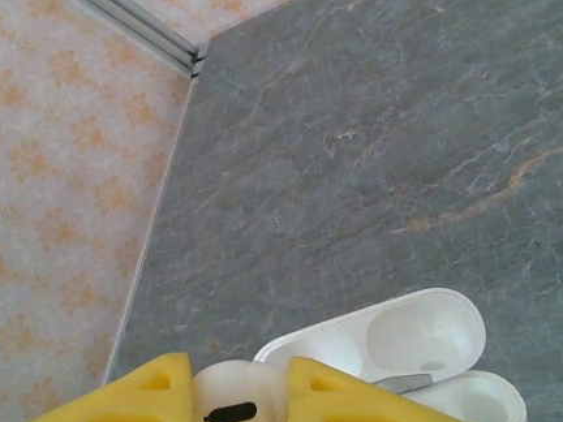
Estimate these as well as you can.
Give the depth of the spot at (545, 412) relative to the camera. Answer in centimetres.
30cm.
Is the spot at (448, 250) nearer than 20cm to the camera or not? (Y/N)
N.
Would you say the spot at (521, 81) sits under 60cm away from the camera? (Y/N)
Y.
